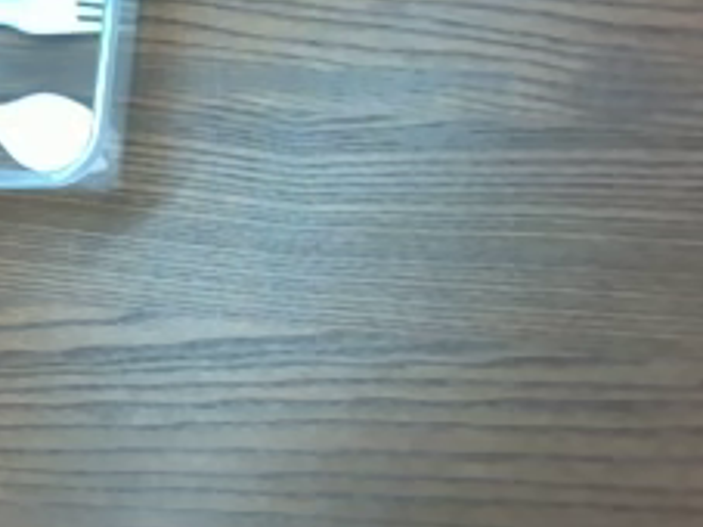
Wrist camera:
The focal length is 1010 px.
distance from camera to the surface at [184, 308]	42.2 cm.
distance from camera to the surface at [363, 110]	43.2 cm.
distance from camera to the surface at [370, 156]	43.0 cm.
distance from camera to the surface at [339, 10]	43.4 cm.
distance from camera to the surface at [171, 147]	42.7 cm.
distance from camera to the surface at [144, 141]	42.6 cm.
